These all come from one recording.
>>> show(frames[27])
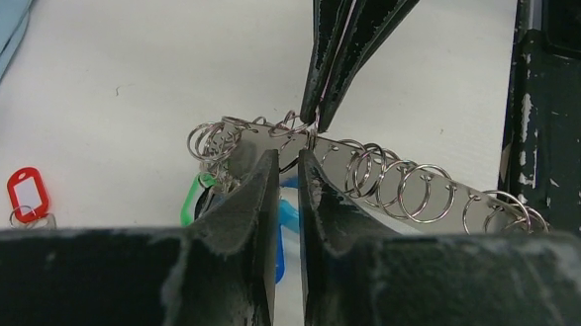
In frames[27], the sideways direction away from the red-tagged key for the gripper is right.
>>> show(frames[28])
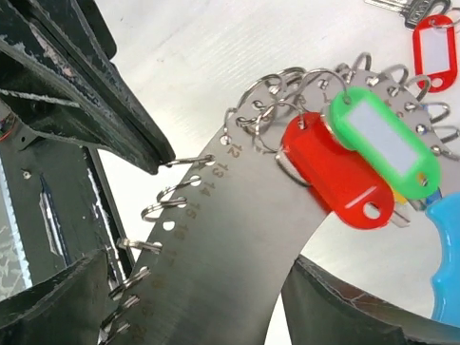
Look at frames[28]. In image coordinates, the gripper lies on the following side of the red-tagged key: left.
